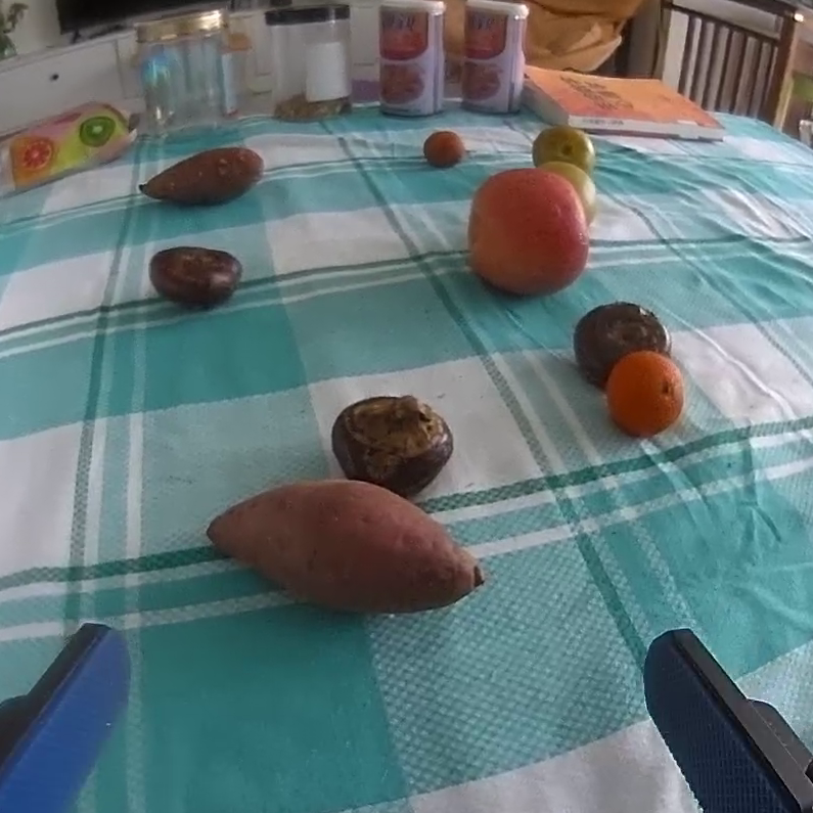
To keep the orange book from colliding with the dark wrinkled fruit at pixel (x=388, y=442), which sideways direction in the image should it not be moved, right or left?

left

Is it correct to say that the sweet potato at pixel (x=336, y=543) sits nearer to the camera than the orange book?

yes

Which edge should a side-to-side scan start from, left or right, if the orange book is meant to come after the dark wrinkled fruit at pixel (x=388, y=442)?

left

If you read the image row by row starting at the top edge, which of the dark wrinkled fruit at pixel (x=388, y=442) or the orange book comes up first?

the orange book

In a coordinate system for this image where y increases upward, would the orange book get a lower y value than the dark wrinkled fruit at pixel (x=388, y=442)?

no

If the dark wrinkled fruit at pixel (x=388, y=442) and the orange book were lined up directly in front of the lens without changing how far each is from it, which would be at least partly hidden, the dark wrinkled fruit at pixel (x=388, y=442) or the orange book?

the orange book

